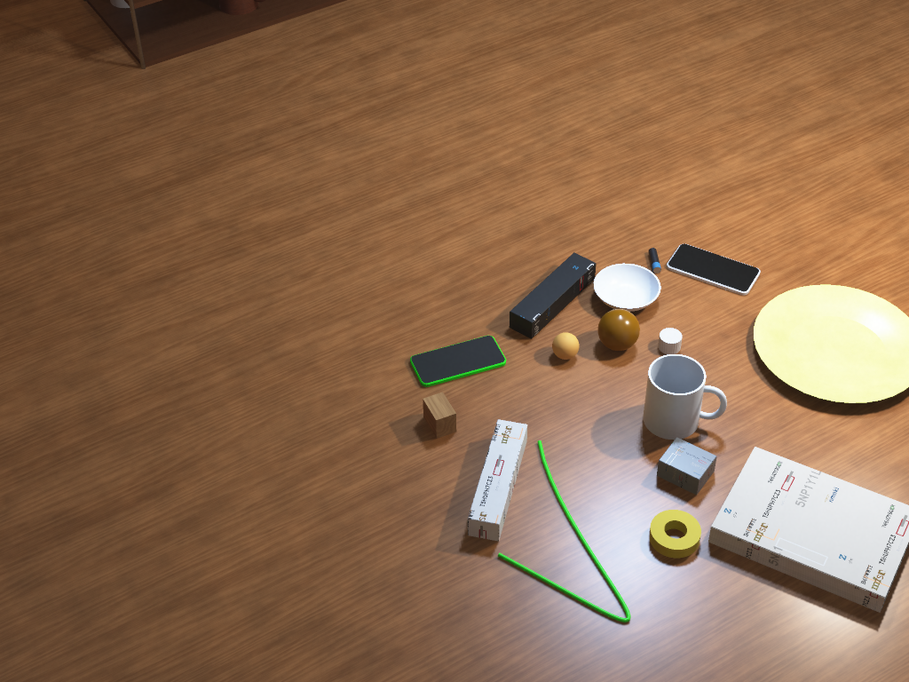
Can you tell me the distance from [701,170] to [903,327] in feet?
1.680

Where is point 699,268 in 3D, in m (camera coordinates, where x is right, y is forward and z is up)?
(0.414, 2.442, 0.122)

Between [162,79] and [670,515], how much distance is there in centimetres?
143.3

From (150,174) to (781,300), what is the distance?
45.49 inches

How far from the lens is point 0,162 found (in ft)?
8.817

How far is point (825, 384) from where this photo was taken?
88.56 inches

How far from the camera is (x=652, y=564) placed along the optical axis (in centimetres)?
201.4

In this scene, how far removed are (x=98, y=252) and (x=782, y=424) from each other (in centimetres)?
118.6

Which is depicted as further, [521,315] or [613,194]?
[613,194]

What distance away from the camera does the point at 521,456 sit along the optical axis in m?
2.143

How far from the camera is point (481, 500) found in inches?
80.65

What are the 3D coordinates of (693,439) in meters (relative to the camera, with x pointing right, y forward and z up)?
(0.360, 2.179, -0.148)

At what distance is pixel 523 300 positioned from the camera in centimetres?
234.7

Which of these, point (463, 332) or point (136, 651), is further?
point (463, 332)

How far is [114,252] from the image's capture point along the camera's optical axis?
2500 millimetres

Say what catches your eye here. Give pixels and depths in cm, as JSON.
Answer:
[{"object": "book", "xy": [814, 528], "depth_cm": 201.2}]

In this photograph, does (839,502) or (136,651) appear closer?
(136,651)

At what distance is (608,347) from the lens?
90.44 inches
